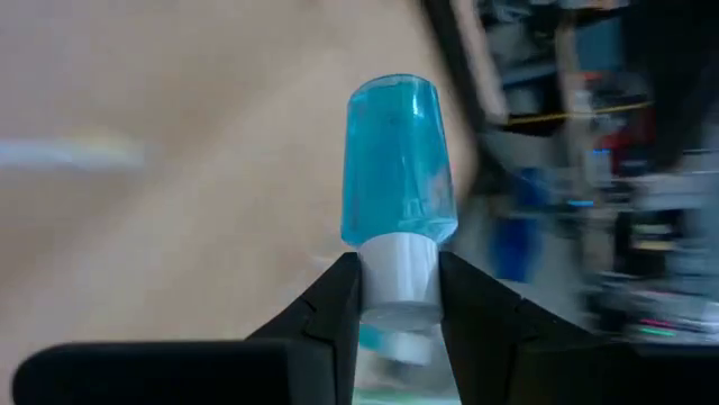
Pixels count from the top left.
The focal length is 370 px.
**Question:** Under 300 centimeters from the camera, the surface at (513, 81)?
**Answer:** yes

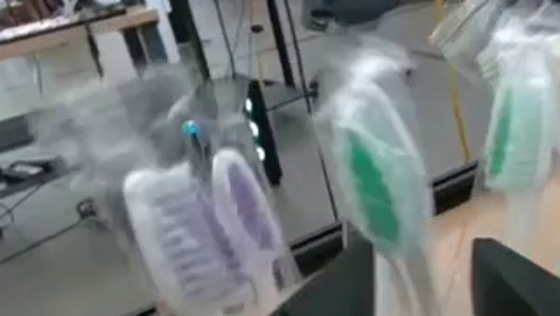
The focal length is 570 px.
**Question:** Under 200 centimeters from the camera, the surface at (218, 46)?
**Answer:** no

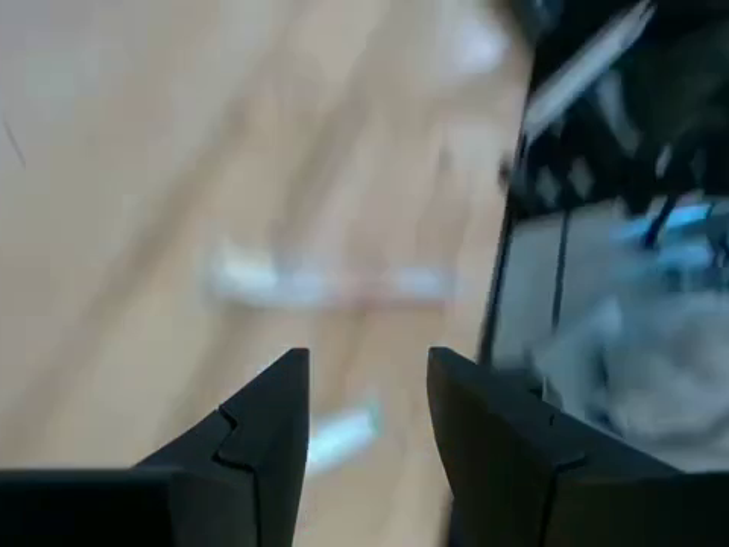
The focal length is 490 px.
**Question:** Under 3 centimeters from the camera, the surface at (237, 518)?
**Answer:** no

